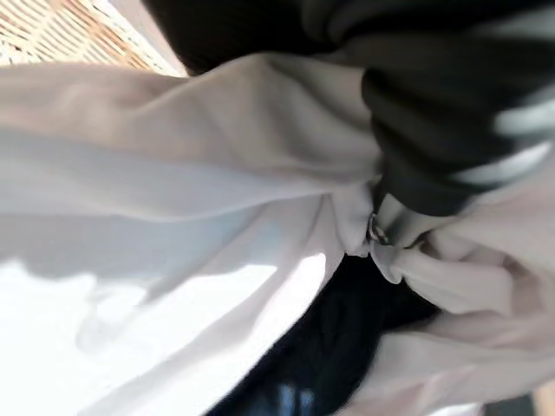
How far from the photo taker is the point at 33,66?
0.084 metres

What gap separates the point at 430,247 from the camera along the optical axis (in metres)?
0.091

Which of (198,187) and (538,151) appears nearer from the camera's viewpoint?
(538,151)

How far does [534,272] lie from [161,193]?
11.6 centimetres

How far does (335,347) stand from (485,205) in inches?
2.67

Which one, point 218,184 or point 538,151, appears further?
point 218,184

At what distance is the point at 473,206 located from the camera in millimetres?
73

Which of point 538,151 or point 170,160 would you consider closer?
point 538,151

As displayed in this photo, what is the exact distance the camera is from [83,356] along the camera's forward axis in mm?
83

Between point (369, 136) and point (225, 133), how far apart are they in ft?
0.138

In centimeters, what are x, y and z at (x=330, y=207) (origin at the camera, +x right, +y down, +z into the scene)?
(1.6, -0.6, 9.3)

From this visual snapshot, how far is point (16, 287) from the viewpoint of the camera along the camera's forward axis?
79 mm

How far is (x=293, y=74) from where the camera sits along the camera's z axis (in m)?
0.076

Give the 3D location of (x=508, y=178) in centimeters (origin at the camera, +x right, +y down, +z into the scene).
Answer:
(5.1, -1.0, 6.1)

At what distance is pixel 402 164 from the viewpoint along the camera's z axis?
0.066 metres

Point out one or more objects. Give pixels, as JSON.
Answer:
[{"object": "dark ribbed cover", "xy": [434, 130]}]

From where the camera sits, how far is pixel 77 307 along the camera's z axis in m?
0.082

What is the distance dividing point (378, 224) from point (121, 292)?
85mm
